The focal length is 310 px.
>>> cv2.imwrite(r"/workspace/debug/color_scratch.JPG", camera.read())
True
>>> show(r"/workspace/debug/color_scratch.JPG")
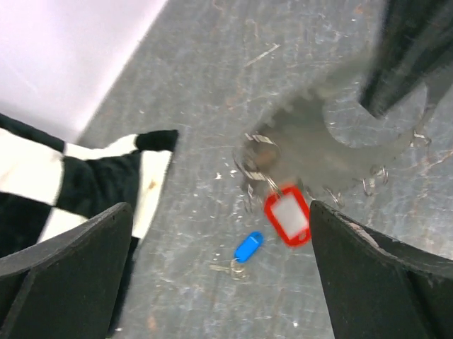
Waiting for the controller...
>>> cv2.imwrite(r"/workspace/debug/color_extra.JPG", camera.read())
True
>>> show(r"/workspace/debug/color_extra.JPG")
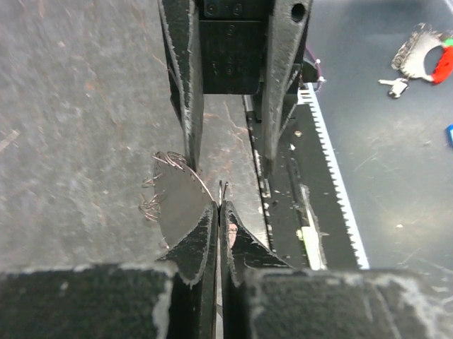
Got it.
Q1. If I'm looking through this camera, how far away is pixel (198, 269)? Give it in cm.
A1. 7.4 centimetres

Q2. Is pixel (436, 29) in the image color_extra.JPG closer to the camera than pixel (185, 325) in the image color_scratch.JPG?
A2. no

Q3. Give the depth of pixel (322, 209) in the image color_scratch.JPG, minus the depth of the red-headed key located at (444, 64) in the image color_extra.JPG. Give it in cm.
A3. -46.1 centimetres

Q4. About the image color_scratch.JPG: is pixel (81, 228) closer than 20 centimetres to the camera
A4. yes

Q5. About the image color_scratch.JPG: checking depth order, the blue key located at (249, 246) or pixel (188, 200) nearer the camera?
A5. the blue key located at (249, 246)

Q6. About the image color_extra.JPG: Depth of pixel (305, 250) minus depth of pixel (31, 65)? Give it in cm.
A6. -12.4 centimetres

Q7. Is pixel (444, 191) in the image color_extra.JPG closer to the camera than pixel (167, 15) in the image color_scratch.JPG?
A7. yes

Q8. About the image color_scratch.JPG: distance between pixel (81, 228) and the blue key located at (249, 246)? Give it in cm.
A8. 31.6 centimetres

